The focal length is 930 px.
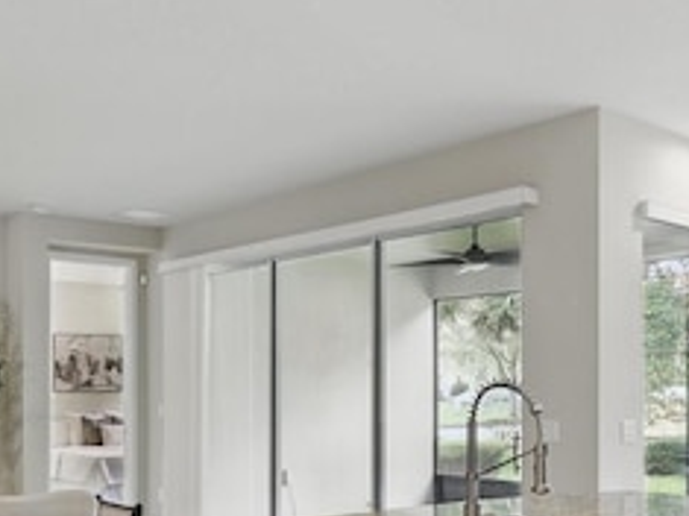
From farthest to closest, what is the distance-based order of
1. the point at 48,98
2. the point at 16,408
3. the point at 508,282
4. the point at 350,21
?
the point at 16,408 → the point at 508,282 → the point at 48,98 → the point at 350,21

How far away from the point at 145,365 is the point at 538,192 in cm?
405

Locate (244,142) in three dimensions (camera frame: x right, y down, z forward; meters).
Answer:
(-0.56, -0.61, 5.22)

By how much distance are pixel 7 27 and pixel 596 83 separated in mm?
2508

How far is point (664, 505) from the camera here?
332 centimetres

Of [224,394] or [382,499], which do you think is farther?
[224,394]

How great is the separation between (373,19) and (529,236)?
1.79 metres

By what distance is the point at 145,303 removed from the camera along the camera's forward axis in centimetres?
780

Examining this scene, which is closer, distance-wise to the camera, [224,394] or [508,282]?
[508,282]

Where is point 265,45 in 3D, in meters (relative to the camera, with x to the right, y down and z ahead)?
(-0.32, -0.81, 3.79)

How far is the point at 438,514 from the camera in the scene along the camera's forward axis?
2.91m

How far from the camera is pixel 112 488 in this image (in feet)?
27.9

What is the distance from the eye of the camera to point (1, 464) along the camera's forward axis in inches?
267

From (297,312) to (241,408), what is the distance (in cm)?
90

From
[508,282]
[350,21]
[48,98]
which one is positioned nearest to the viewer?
[350,21]

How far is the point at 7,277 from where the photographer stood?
7.06 metres

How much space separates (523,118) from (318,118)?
1.03 metres

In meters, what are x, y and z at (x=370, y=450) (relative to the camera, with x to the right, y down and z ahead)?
(0.16, 1.24, 5.90)

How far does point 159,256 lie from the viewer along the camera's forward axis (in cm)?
773

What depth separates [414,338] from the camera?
5.82 m

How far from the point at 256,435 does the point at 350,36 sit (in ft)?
12.3

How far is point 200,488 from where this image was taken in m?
7.01

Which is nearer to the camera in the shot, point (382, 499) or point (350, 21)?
point (350, 21)
